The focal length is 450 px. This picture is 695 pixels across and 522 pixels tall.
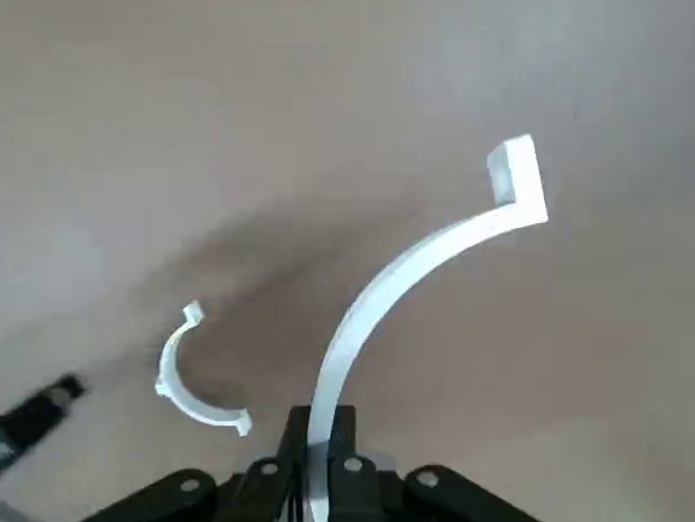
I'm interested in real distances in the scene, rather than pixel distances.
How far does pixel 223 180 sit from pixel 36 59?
204mm

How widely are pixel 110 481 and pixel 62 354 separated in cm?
16.4

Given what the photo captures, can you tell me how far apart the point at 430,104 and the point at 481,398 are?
295 mm

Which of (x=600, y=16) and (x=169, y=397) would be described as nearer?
(x=600, y=16)

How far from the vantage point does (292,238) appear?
1.445 feet

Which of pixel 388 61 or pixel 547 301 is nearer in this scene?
pixel 388 61

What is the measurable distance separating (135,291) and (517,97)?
1.364ft

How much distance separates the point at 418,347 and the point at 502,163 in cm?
33.7

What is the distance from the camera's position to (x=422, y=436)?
0.475 meters

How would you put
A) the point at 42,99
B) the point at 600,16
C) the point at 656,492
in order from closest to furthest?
1. the point at 600,16
2. the point at 42,99
3. the point at 656,492

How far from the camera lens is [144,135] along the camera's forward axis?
1.408ft

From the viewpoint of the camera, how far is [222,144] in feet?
1.395

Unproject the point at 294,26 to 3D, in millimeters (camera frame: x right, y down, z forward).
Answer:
(-46, -206, 396)

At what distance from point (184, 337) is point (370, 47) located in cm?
33.9

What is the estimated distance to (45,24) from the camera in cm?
41.3

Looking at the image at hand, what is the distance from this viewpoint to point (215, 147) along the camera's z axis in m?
0.426

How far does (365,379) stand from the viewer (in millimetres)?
466

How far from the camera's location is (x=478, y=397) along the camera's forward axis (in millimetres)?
460

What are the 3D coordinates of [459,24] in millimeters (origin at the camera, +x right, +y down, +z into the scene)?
(96, -202, 385)

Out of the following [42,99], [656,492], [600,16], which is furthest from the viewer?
[656,492]

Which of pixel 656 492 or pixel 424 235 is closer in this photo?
pixel 424 235

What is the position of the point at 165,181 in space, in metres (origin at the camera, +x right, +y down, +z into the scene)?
(-0.177, -0.077, 0.438)

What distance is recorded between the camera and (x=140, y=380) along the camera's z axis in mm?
489
